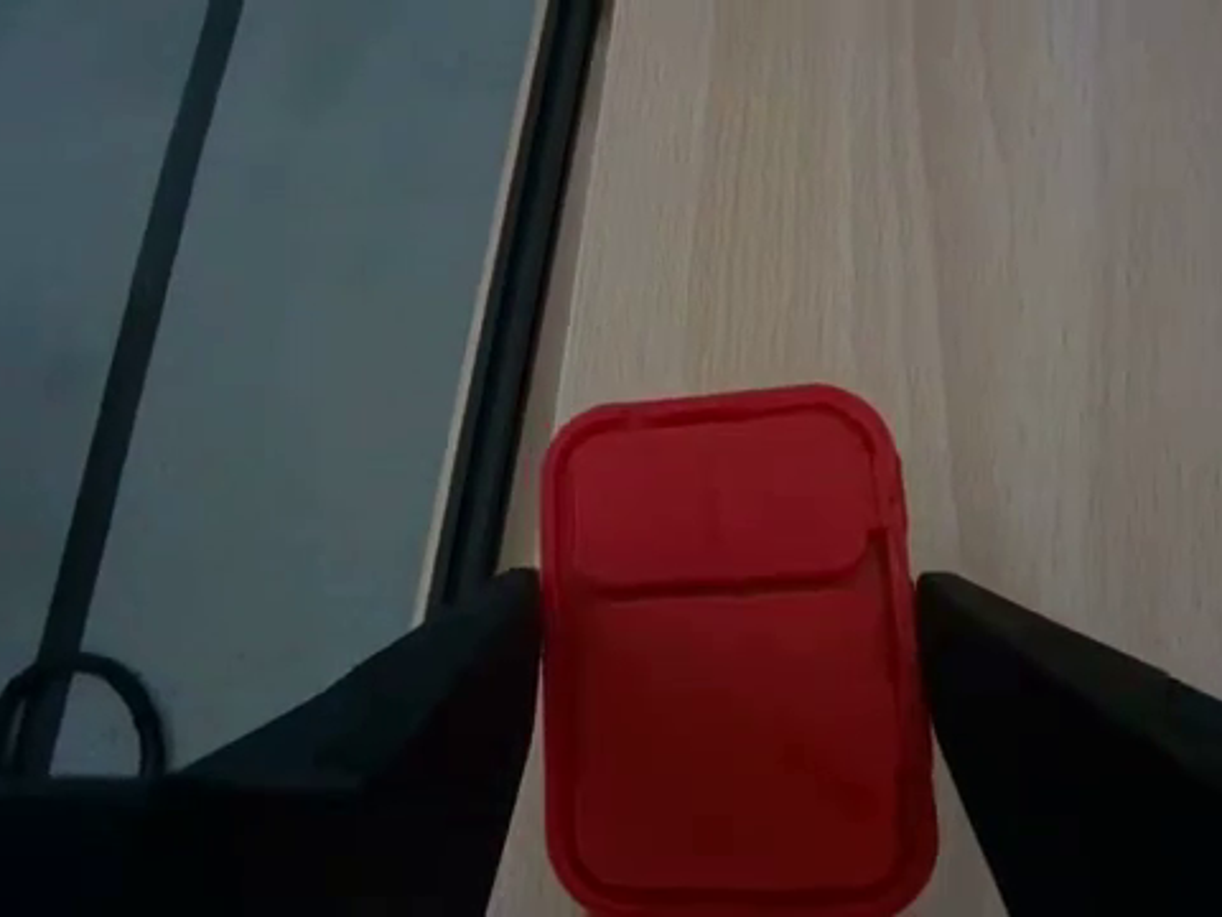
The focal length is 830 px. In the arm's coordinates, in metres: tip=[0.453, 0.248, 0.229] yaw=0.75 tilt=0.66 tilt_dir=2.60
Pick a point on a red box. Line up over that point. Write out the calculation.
Red box: pixel (734, 648)
Spot straight below the gripper: (734, 609)
Offset right in the picture ≈ 0.000 m
Offset up in the picture ≈ -0.006 m
Picture right, in the arm's axes = (cos(yaw), sin(yaw)) = (cos(0.75), sin(0.75)) = (0.732, 0.682)
Picture up, in the arm's axes = (-sin(yaw), cos(yaw)) = (-0.682, 0.732)
Move = offset right * picture right + offset up * picture up = 0.000 * (0.732, 0.682) + (-0.006) * (-0.682, 0.732) = (0.004, -0.004) m
New position = tip + move = (0.453, 0.248) + (0.004, -0.004) = (0.457, 0.244) m
Length of the move = sqrt(0.004^2 + (-0.004)^2) = 0.006 m
Already lined up (within 0.02 m)? 0.006 < 0.02, so yes
